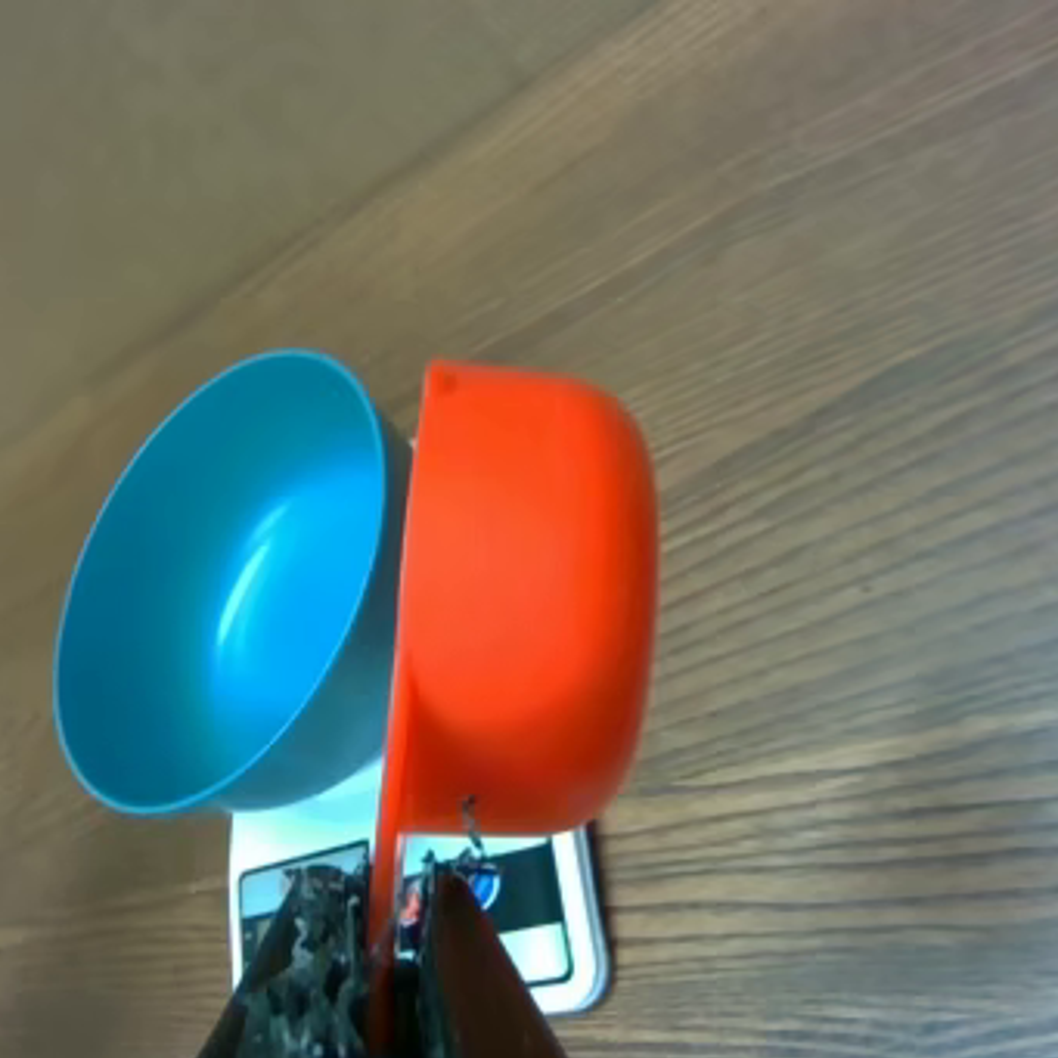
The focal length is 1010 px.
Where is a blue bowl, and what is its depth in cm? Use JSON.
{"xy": [228, 618], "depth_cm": 42.2}
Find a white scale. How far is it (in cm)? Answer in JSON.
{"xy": [538, 888], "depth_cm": 31.2}
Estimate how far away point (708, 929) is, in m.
0.29
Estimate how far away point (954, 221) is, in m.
0.33
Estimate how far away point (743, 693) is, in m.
0.31
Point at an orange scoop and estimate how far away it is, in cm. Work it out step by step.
Pixel: (532, 516)
Edge pixels: (397, 646), (647, 670)
Span in the image = √((647 - 397)² + (670 - 646)²) = 251 px
Real span ≈ 2.4 cm
Distance from the camera = focal length × real span / span in the image = 1010 × 2.4 / 251 = 9.7 cm
